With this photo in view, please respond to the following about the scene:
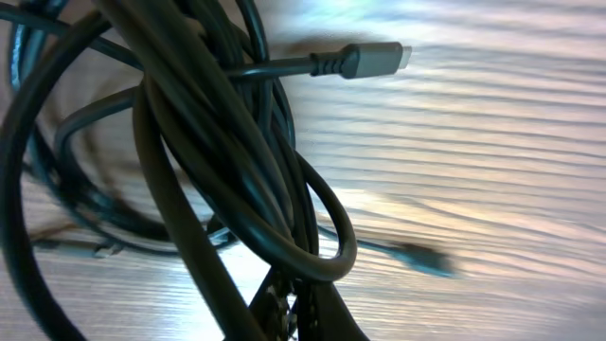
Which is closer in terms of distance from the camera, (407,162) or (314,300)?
(314,300)

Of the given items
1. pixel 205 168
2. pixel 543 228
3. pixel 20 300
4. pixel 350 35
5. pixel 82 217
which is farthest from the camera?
pixel 543 228

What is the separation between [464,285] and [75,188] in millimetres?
249

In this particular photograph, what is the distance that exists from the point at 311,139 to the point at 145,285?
0.133 metres

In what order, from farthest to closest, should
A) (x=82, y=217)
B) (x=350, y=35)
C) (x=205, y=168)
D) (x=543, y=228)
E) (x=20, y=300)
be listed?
(x=543, y=228) > (x=20, y=300) > (x=82, y=217) > (x=350, y=35) > (x=205, y=168)

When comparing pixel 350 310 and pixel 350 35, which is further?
pixel 350 310

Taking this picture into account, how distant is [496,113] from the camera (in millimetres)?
157

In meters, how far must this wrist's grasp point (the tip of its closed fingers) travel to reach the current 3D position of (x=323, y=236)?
0.079

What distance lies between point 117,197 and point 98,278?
0.194 ft

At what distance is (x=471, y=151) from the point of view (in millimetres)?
166

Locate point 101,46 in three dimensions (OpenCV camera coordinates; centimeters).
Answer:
(-7.5, -4.6, 11.3)

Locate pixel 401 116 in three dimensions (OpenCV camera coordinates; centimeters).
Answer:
(4.8, -2.7, 15.1)

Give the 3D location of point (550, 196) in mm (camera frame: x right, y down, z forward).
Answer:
(154, 16, 190)

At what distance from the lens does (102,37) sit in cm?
11.3

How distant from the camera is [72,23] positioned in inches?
4.56

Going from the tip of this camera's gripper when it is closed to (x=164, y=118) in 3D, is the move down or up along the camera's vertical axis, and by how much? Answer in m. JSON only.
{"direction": "up", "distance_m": 0.045}

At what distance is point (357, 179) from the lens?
0.165 m

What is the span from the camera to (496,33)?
0.452ft

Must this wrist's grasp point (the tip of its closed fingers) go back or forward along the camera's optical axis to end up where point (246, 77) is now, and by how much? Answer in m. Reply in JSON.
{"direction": "forward", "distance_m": 0.018}

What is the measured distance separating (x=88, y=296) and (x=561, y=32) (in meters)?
0.287

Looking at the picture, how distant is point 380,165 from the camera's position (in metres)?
0.163

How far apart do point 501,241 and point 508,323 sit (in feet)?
0.332

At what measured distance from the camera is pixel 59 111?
0.425ft

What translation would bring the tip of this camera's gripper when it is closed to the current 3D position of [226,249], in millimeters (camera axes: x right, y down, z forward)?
(-43, 11, 80)

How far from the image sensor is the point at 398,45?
0.421ft

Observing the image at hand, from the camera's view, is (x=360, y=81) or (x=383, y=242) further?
(x=383, y=242)

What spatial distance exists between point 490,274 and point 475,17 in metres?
0.175
